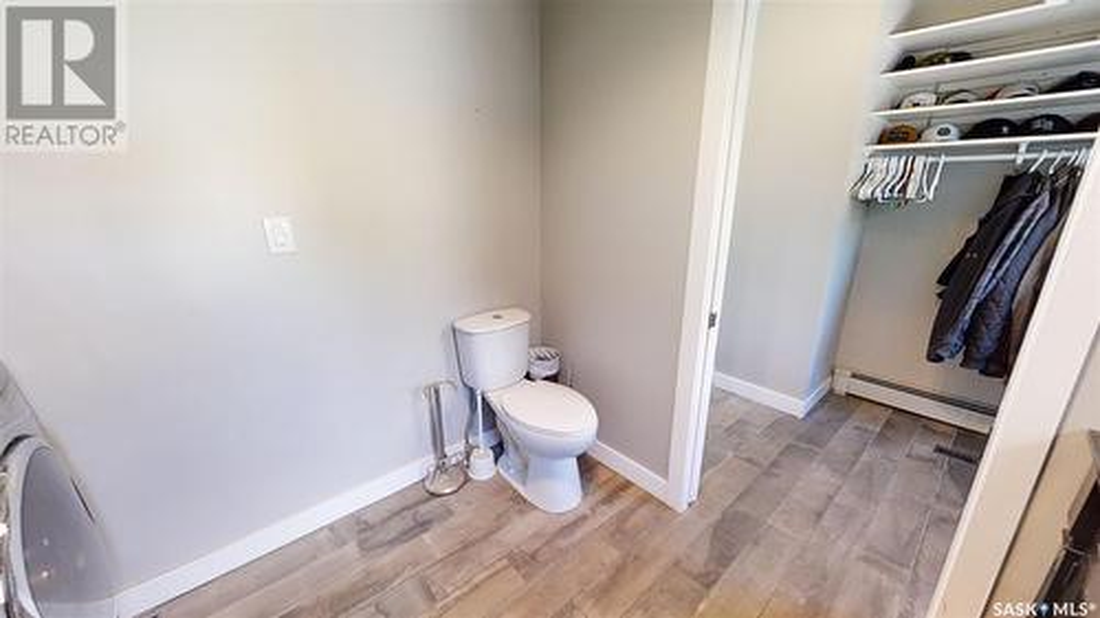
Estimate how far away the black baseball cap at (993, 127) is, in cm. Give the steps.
Edges: (963, 132), (1018, 127)
Actual size ~ 24.6 cm
Size in pixels = sqrt((1018 - 963)**2 + (132 - 127)**2) = 55 px
Focal length ~ 430 px
Depth = focal length * actual size / size in pixels = 430 * 24.6 / 55 = 192.3 cm
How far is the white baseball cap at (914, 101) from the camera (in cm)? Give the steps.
Edges: (898, 102), (937, 98)
Actual size ~ 19.6 cm
Size in pixels = sqrt((937 - 898)**2 + (102 - 98)**2) = 39 px
Depth = focal length * actual size / size in pixels = 430 * 19.6 / 39 = 216.1 cm
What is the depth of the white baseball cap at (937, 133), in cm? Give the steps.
Edges: (920, 135), (960, 131)
Actual size ~ 19.1 cm
Size in pixels = sqrt((960 - 920)**2 + (135 - 131)**2) = 40 px
Depth = focal length * actual size / size in pixels = 430 * 19.1 / 40 = 205.3 cm
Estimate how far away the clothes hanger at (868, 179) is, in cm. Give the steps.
Edges: (879, 157), (861, 201)
Actual size ~ 24.0 cm
Size in pixels = sqrt((879 - 861)**2 + (201 - 157)**2) = 48 px
Depth = focal length * actual size / size in pixels = 430 * 24.0 / 48 = 215.0 cm
